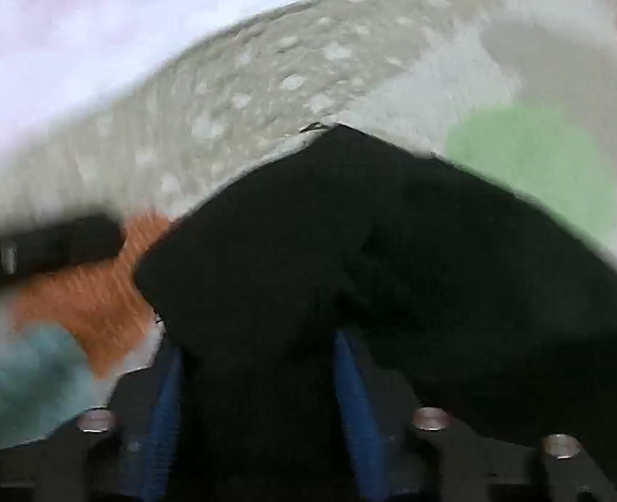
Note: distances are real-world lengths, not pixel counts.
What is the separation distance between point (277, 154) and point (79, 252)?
122 mm

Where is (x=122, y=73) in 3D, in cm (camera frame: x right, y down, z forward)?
(-12.3, -11.9, 26.6)

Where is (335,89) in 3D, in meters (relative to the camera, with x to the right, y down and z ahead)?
(0.017, -0.090, 0.240)

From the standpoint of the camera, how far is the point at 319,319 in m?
0.129

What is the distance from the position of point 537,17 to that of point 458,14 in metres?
0.064

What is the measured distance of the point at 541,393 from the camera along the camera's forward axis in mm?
117

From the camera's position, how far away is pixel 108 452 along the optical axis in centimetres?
7.0

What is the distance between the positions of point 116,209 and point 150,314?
59 mm

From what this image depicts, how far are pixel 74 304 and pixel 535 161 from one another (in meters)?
0.221

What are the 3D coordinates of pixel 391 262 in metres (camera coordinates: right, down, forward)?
(0.026, 0.004, 0.137)

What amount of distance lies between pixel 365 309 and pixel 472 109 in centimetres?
14.5

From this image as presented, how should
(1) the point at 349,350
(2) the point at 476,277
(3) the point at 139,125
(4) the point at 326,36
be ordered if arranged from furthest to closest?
(4) the point at 326,36, (3) the point at 139,125, (2) the point at 476,277, (1) the point at 349,350

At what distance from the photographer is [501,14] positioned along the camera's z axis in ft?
0.879

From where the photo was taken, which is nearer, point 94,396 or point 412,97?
point 94,396

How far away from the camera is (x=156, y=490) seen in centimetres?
7.1

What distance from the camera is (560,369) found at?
11.8 centimetres

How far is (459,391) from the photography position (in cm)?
12.0

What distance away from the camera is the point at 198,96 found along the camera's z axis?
24.1 cm

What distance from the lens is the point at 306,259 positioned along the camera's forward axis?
0.448 ft

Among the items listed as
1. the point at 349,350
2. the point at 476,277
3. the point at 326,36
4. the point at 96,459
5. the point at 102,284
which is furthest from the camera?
the point at 326,36

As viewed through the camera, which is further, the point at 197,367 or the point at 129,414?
the point at 197,367

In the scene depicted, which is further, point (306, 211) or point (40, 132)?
point (40, 132)

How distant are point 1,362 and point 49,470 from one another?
13.3 centimetres
